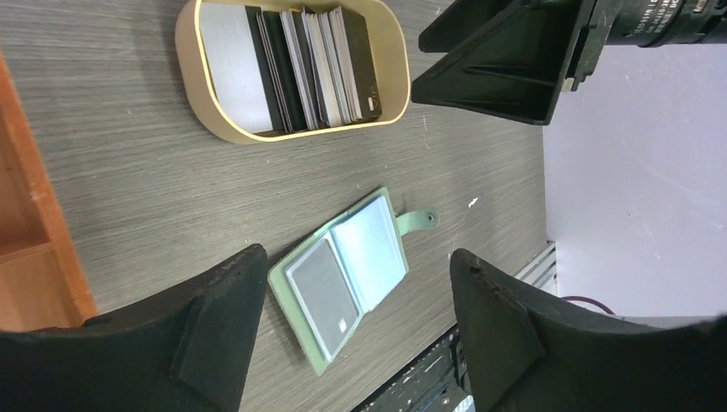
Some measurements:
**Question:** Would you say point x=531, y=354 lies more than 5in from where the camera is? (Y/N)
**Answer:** N.

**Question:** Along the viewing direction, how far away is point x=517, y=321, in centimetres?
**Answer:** Approximately 8.3cm.

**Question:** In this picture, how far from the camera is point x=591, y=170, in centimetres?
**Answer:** Approximately 67.8cm.

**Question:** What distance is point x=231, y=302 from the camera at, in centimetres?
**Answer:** Approximately 10.8cm.

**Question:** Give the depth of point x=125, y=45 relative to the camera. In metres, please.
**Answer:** Approximately 0.214m.

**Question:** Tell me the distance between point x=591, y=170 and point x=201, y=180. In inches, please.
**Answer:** Approximately 26.9in.

